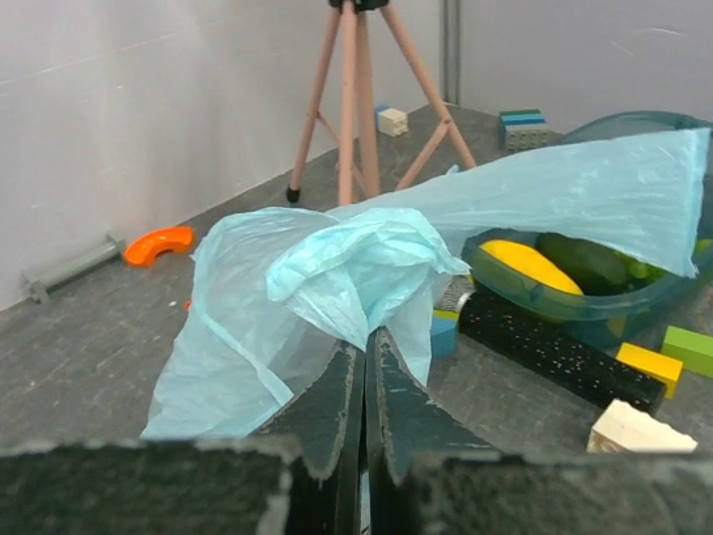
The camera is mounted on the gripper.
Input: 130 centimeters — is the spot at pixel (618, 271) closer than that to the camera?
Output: Yep
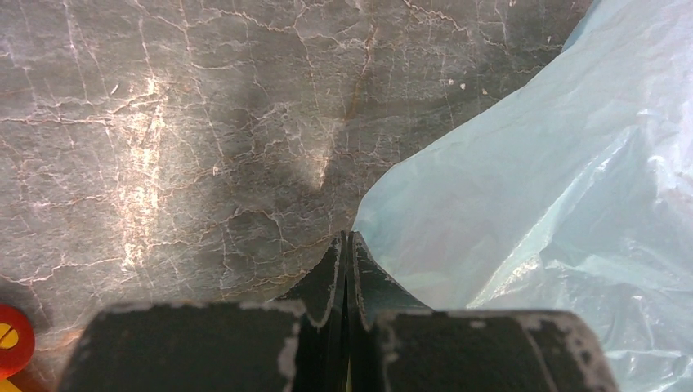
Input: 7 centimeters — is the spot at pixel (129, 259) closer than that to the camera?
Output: Nope
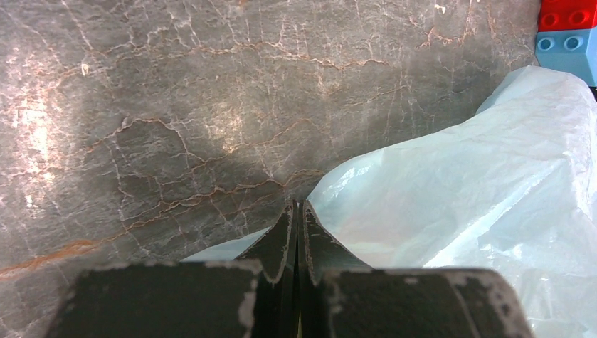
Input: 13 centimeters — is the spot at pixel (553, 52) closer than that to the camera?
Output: Nope
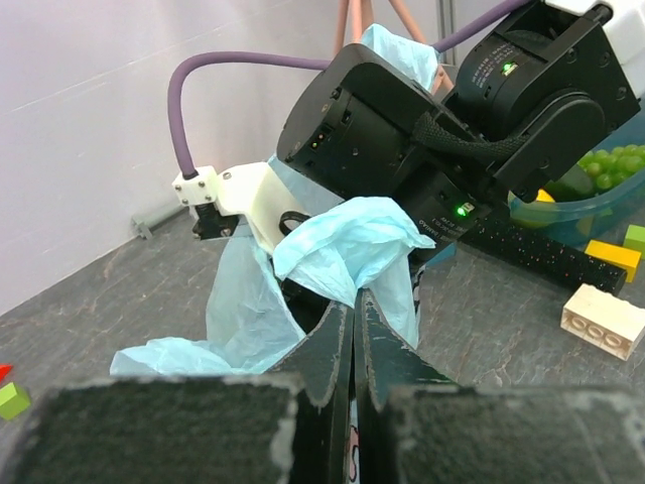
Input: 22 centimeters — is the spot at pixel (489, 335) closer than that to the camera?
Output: Nope
